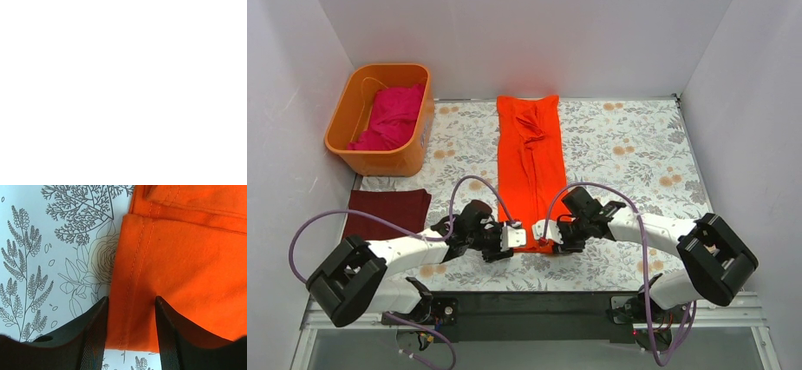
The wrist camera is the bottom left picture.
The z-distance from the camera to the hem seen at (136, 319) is 6.0 inches.
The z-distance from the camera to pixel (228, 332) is 6.3 inches.
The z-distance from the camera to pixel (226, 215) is 5.2 inches.
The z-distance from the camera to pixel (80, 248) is 5.6 inches.
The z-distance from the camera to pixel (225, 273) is 5.7 inches.
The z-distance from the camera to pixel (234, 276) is 5.8 inches.
